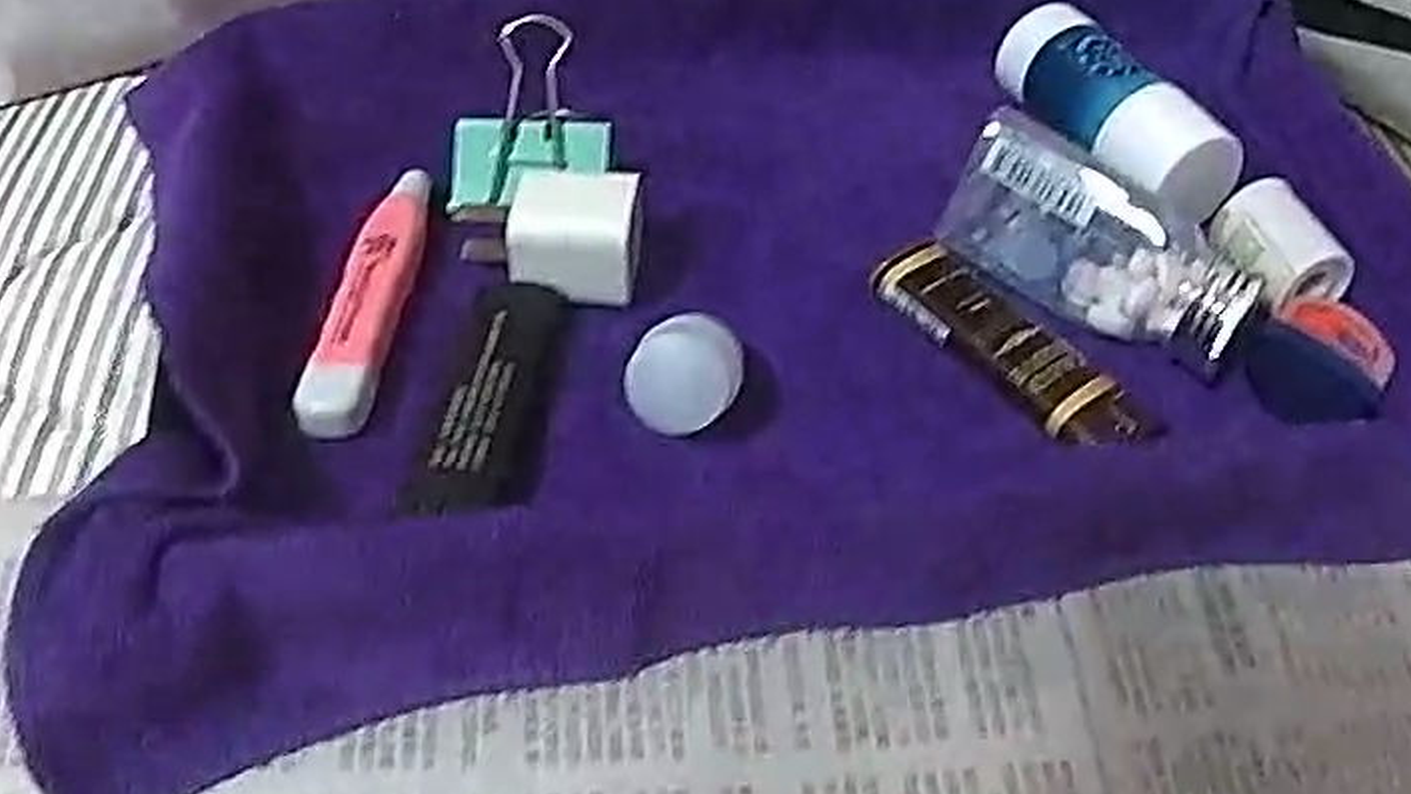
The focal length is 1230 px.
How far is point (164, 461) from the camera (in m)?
0.23
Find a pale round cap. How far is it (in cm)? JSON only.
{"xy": [686, 379], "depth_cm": 25.9}
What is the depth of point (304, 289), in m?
0.30
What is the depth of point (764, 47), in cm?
35.4
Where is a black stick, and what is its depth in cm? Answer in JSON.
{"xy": [486, 403], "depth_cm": 26.5}
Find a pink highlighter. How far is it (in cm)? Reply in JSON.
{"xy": [366, 303], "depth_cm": 28.4}
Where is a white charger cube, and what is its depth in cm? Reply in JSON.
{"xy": [576, 239], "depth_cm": 27.9}
